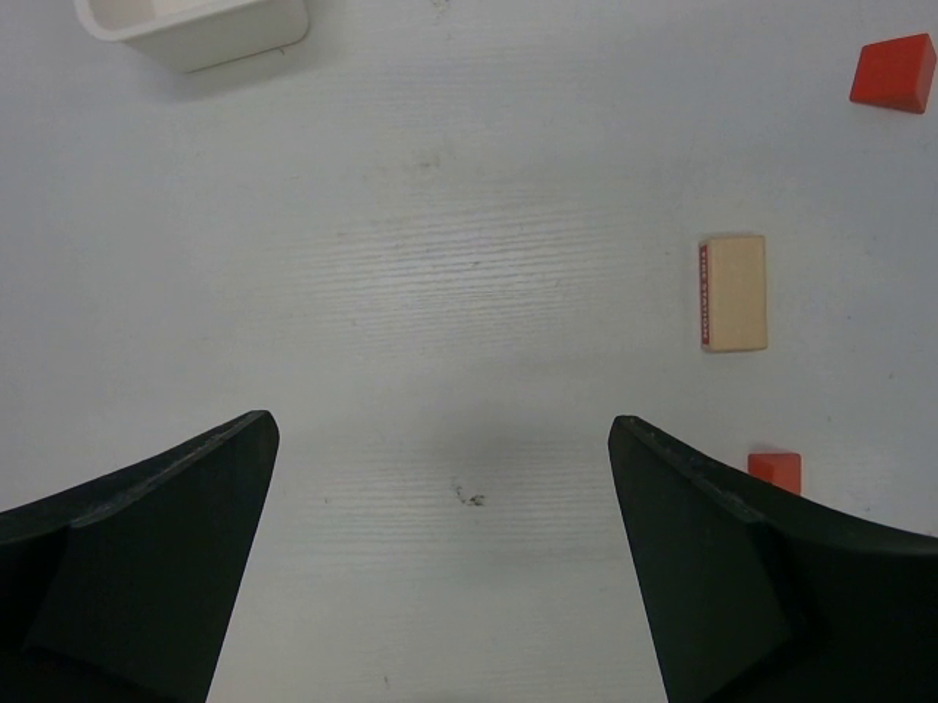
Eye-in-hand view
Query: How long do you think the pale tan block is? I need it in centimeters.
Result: 5.8 cm
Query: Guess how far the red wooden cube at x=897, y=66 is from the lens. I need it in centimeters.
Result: 28.4 cm
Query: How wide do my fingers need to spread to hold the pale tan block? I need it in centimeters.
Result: 3.1 cm
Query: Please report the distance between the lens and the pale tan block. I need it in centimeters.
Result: 29.2 cm
